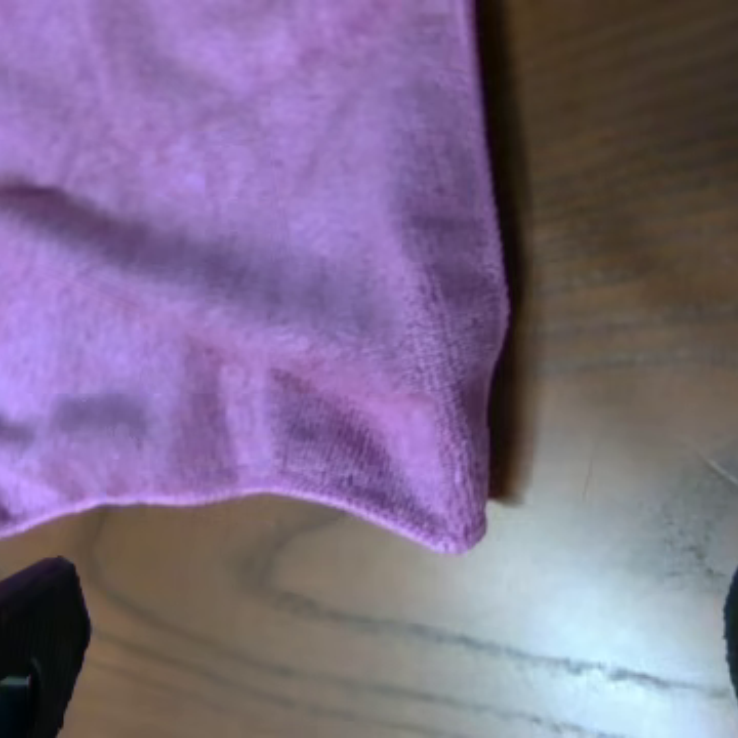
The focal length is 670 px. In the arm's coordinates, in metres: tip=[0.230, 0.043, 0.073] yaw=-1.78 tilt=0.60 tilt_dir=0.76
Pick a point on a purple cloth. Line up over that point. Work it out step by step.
Purple cloth: pixel (185, 171)
Going straight down, the gripper lands at: (562, 475)
Error right in the picture ≈ -0.128 m
Error up in the picture ≈ 0.085 m
Picture right, in the arm's axes = (cos(yaw), sin(yaw)) = (cos(-1.78), sin(-1.78)) = (-0.208, -0.978)
Picture up, in the arm's axes = (-sin(yaw), cos(yaw)) = (0.978, -0.208)
Move = error right × picture right + error up × picture up = -0.128 × (-0.208, -0.978) + 0.085 × (0.978, -0.208) = (0.110, 0.108) m
Target = tip + move = (0.230, 0.043) + (0.110, 0.108) = (0.340, 0.151) m
Distance to move = √(0.110² + 0.108²) = 0.154 m
Lined up already (within 0.02 m)? 0.154 ≥ 0.02, so no
